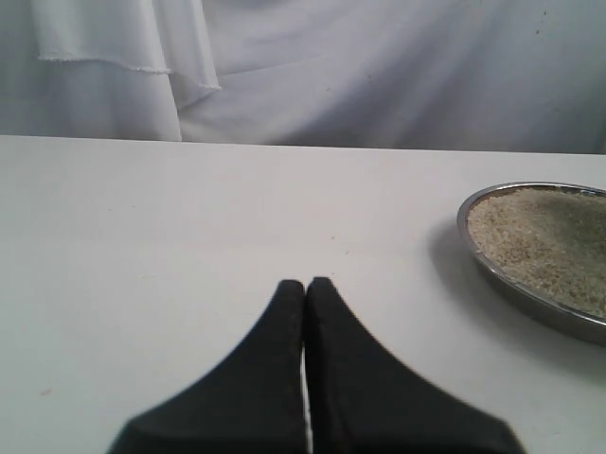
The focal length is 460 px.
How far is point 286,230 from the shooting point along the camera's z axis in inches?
19.30

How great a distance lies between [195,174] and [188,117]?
0.693ft

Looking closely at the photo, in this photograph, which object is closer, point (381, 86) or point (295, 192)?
point (295, 192)

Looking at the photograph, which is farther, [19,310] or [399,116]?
[399,116]

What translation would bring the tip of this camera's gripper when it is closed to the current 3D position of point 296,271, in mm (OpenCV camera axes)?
(-6, 29, 310)

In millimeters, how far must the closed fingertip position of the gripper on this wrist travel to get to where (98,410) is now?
258

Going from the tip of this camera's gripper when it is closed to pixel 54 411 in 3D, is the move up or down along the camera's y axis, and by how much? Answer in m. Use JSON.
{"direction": "down", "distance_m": 0.104}

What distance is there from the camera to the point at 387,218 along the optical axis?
0.513 meters

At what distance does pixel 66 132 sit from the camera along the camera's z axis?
2.501ft

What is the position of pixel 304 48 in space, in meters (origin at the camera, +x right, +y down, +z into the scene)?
(0.005, -0.256, 0.760)

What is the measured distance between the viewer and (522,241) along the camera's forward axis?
0.440 metres

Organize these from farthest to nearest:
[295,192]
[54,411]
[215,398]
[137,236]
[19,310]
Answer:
1. [295,192]
2. [137,236]
3. [19,310]
4. [54,411]
5. [215,398]

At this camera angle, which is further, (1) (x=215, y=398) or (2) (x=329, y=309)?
(2) (x=329, y=309)

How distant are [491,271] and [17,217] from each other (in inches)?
18.72

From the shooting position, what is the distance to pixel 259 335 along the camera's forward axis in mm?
87

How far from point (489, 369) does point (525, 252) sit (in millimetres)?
134

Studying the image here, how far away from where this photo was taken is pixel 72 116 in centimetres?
74.0

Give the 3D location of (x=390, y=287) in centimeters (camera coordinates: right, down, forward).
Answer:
(7.9, 7.2, 41.4)

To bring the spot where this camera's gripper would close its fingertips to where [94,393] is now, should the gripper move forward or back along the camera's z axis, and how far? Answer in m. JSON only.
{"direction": "forward", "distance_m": 0.203}

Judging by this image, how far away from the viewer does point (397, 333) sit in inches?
14.40

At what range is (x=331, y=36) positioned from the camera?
2.490 feet

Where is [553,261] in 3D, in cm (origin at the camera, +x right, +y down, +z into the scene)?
(22.3, 4.9, 41.6)

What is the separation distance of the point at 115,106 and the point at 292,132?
0.294 m

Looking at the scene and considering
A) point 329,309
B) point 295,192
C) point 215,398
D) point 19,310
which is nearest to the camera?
point 215,398

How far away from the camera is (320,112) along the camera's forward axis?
32.64 inches

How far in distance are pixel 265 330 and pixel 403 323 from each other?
0.307 m

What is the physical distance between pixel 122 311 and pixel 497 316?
308 millimetres
